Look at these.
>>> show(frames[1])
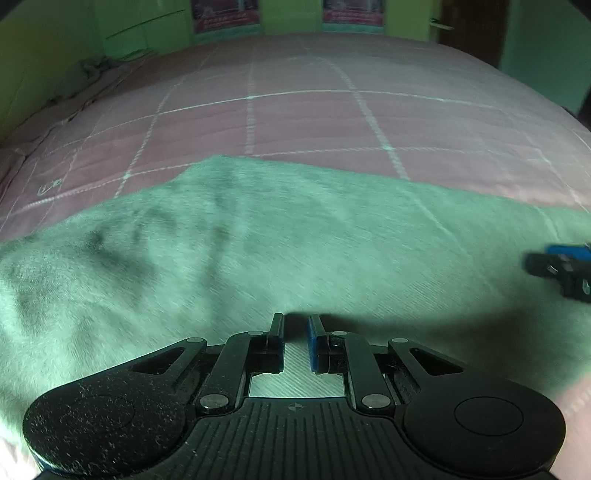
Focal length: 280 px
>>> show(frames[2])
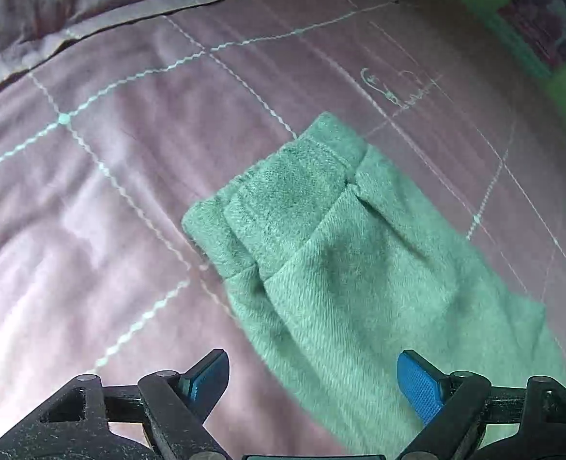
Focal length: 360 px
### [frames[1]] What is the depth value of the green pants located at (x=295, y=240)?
Approx. 18.4 centimeters

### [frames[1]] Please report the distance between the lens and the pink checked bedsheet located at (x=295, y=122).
Approx. 30.5 centimeters

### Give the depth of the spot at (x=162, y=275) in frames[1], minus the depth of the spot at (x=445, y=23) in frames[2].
-42.8 centimeters

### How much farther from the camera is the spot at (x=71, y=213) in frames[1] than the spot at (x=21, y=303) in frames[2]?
9.9 centimeters

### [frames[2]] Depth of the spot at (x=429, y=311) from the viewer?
Approx. 21.4 centimeters

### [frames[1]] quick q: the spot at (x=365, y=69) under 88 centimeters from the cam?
Yes

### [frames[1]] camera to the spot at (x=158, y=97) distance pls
Approx. 42.7 centimeters

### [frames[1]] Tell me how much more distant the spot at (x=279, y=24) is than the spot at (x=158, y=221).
Approx. 102.7 centimeters

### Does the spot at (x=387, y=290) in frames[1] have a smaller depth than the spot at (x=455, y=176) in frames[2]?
Yes

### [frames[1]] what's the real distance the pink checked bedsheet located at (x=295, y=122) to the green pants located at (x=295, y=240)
Approx. 19.2 centimeters

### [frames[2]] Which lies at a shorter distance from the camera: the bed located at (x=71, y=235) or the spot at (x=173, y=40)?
The bed located at (x=71, y=235)

